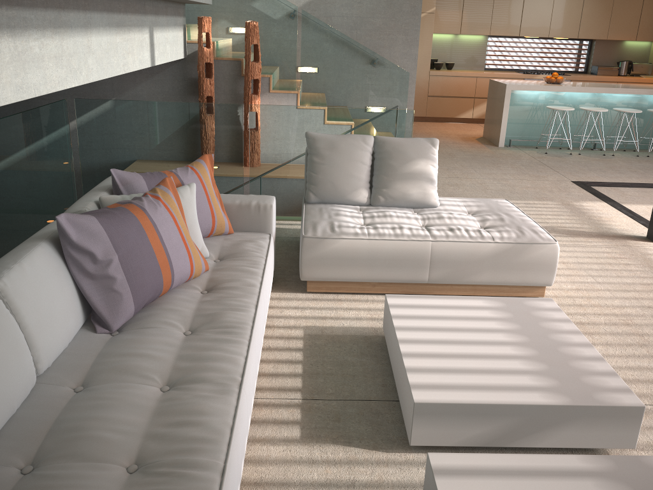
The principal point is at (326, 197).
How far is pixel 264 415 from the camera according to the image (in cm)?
242

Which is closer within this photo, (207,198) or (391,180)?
(207,198)

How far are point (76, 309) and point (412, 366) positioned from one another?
54.8 inches

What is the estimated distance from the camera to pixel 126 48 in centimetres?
428

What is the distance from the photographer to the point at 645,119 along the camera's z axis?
829cm

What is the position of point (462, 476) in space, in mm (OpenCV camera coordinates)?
(434, 890, 1796)

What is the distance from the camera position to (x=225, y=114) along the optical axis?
452 cm

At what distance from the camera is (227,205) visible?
336cm

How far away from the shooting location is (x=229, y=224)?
10.8 ft

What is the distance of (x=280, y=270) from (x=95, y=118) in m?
2.02

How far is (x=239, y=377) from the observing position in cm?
201

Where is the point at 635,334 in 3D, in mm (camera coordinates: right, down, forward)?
(1746, 774, 3184)

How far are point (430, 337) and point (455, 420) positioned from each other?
475 millimetres

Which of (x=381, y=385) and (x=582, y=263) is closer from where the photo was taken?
(x=381, y=385)

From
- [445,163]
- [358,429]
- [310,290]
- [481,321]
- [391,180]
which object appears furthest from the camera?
[445,163]

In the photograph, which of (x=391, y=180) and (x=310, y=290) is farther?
(x=391, y=180)

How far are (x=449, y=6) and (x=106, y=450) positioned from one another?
9481 mm

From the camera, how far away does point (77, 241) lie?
222cm

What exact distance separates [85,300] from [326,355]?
1.19m

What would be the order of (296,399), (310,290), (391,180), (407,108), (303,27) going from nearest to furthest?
(296,399)
(310,290)
(391,180)
(303,27)
(407,108)

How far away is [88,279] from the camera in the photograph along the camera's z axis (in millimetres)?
2291

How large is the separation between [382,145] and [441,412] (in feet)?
7.14

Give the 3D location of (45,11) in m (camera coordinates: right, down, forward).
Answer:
(-1.48, -0.98, 2.97)
